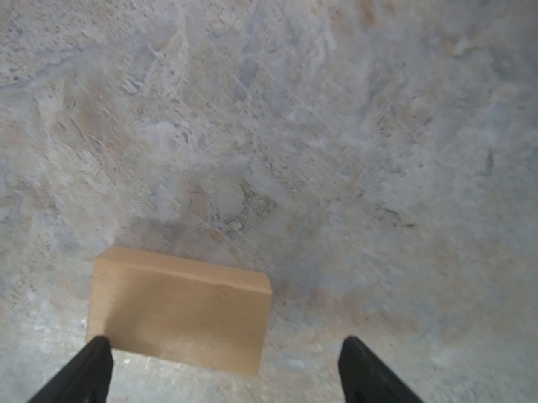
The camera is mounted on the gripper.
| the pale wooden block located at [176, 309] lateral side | left |
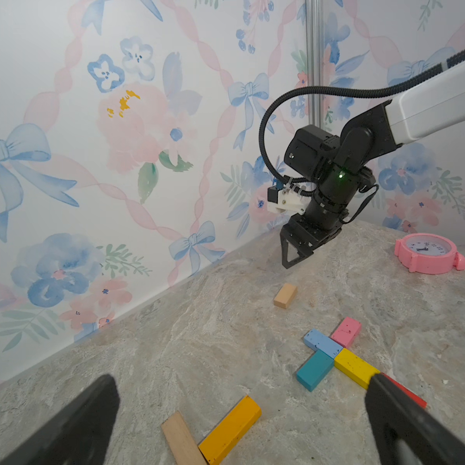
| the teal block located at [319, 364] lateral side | right |
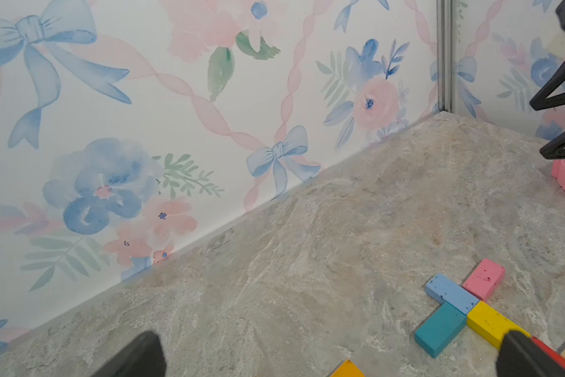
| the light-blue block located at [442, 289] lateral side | right |
